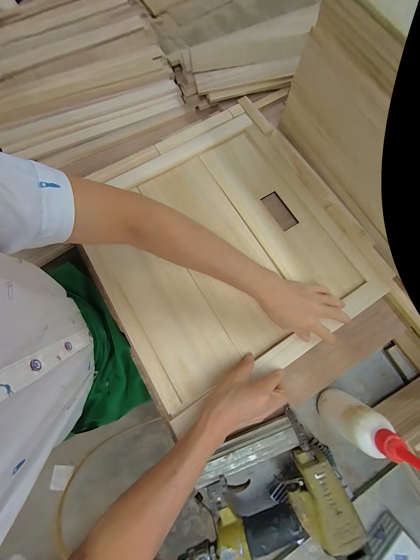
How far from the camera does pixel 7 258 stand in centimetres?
18.6

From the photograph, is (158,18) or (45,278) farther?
(158,18)

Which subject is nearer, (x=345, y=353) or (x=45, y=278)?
(x=45, y=278)

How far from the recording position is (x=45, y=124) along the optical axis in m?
0.432

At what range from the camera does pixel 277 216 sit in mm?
398

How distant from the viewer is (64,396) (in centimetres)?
24.2

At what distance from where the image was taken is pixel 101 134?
43.7 cm

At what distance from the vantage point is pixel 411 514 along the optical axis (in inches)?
11.83

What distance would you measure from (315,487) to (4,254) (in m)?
0.474

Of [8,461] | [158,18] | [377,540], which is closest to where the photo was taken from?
[8,461]

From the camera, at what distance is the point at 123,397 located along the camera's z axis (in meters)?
0.389

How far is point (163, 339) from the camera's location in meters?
0.345

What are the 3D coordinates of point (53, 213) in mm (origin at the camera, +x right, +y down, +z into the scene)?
(-139, -59, 167)

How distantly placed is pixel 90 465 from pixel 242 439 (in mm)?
1069

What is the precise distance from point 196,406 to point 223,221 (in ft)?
1.125

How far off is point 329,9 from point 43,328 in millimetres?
568

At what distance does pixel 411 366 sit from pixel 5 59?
1.116m

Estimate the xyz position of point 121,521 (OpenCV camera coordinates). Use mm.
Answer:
(-99, 273, 212)

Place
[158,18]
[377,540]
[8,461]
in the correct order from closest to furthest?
1. [8,461]
2. [377,540]
3. [158,18]

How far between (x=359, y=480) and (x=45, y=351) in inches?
20.29

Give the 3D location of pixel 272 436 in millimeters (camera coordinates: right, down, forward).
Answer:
(98, 248, 297)

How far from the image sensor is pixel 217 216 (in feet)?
1.280

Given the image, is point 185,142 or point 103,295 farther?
point 185,142
